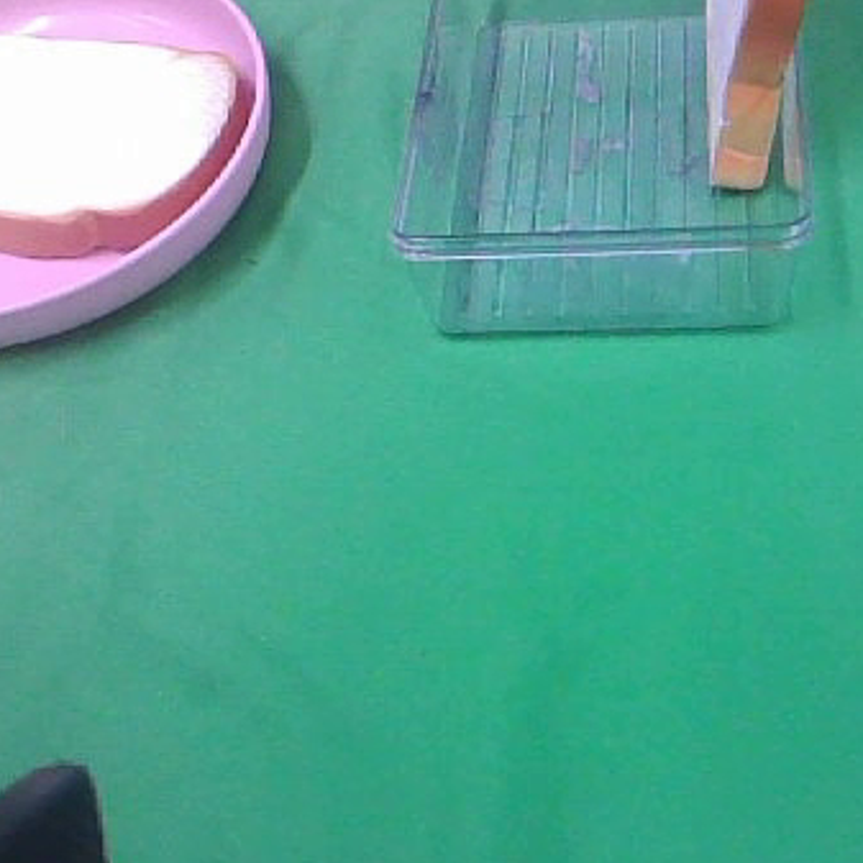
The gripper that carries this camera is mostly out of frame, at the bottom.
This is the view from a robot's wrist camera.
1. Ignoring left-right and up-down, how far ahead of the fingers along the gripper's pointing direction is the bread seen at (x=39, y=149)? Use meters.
That'd be 0.379 m.
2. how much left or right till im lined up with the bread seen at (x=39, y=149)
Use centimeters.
Around 17.4 cm left.
